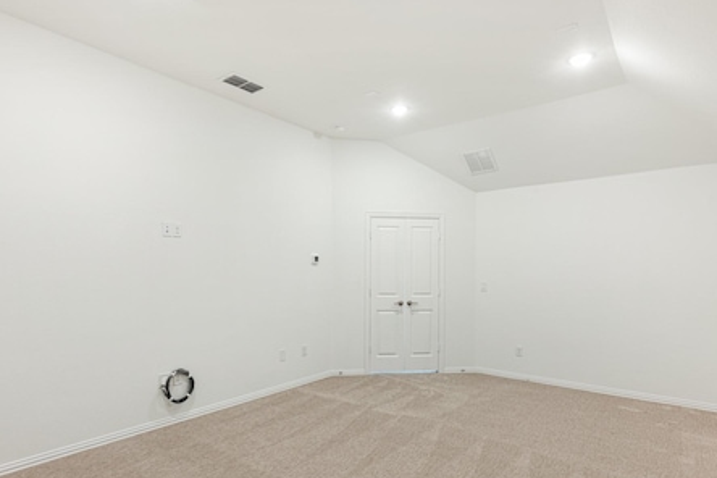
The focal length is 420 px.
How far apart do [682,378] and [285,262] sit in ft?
14.3

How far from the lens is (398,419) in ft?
12.4

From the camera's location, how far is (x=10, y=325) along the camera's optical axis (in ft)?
9.02

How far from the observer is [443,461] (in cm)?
292

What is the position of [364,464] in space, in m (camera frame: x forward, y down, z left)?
(2.85, 1.59, -0.04)

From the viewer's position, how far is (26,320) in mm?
2825

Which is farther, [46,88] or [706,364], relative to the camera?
[706,364]

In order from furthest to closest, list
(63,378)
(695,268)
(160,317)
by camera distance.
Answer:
(695,268) → (160,317) → (63,378)

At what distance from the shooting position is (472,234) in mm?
5895

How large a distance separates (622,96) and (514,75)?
1.11 meters

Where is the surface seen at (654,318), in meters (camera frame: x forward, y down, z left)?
(4.53, 0.87, -3.15)

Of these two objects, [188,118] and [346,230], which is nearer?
[188,118]

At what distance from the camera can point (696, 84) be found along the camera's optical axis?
3150 millimetres

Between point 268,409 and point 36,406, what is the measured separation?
1894 millimetres

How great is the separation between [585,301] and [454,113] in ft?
8.76

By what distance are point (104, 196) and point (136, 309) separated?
0.94 metres

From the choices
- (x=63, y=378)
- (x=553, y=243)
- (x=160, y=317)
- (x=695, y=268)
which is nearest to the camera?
(x=63, y=378)

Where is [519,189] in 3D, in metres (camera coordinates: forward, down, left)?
(5.61, -0.61, -2.08)

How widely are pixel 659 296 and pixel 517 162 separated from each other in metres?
2.09

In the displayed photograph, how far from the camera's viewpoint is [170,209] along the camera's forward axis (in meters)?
3.77

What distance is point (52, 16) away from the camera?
9.66 feet

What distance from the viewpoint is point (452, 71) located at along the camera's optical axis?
3628 mm
